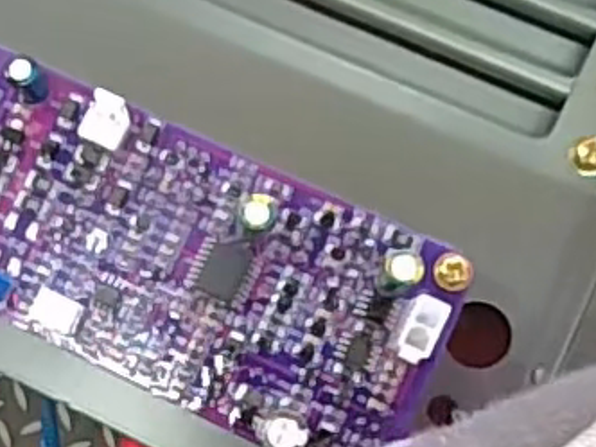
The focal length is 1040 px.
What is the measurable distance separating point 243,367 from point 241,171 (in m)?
0.037

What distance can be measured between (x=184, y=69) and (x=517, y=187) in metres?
0.079

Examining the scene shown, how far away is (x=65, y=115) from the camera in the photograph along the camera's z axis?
0.195m

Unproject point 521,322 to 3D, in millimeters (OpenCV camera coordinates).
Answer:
(43, 19, 209)

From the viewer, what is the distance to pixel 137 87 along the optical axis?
0.780 ft

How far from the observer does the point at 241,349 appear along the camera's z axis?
0.190 metres

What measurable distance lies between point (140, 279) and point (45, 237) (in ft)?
0.065

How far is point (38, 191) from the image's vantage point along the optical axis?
0.635 feet

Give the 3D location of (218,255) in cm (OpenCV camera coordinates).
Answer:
(-1.5, 0.6, 19.3)

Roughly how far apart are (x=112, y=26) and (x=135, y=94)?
0.016 metres

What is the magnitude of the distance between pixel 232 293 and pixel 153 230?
0.063 feet

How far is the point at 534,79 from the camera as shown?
0.722 feet

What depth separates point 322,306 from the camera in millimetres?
192

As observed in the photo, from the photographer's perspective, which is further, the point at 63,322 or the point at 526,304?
the point at 526,304

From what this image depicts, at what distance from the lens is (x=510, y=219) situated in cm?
21.1

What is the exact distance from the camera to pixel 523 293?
21.0 centimetres

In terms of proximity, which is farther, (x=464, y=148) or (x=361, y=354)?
(x=464, y=148)

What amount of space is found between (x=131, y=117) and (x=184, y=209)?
2.0cm

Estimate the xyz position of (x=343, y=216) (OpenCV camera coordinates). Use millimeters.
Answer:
(8, -1, 195)

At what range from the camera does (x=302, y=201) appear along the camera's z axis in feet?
0.642
